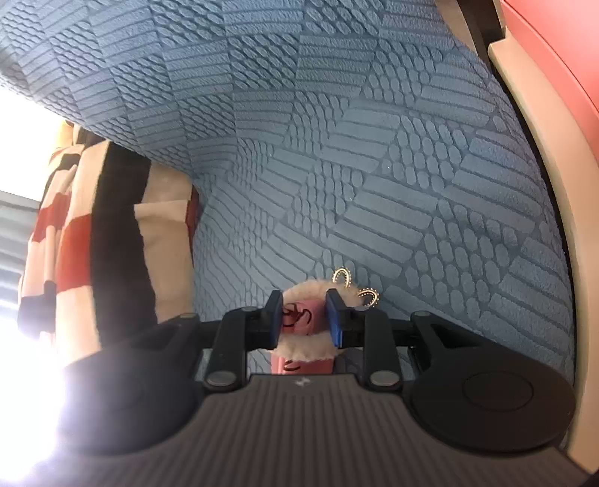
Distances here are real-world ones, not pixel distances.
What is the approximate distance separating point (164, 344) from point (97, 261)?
0.945 ft

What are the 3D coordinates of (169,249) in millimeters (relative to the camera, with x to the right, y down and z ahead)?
(-175, 10, 328)

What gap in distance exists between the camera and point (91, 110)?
206 mm

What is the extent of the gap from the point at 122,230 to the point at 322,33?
1.005 ft

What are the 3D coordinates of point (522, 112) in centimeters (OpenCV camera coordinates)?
(14.2, -8.5, 12.6)

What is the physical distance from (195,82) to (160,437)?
25.9 centimetres

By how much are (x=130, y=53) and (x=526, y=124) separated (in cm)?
31.0

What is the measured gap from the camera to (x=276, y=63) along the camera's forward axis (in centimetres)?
20.0

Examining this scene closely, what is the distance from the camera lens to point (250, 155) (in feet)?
0.929

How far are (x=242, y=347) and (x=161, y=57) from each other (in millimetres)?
238

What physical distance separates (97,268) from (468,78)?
0.408 meters

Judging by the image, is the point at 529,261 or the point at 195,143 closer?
the point at 529,261

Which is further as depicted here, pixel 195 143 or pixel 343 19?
pixel 195 143

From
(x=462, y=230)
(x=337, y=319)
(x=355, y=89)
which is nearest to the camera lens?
(x=337, y=319)

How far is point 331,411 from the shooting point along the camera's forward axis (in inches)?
1.91

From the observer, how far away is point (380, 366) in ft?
0.205

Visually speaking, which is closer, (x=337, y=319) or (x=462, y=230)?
(x=337, y=319)

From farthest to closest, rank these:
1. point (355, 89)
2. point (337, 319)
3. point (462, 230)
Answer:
point (355, 89), point (462, 230), point (337, 319)

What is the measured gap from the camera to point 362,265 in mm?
188

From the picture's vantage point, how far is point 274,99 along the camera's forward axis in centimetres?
23.4

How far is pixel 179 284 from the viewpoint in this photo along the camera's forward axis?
33.3 centimetres

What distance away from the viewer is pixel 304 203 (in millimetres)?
232

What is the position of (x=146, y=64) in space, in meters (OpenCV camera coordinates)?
(-0.140, -0.156, 0.178)
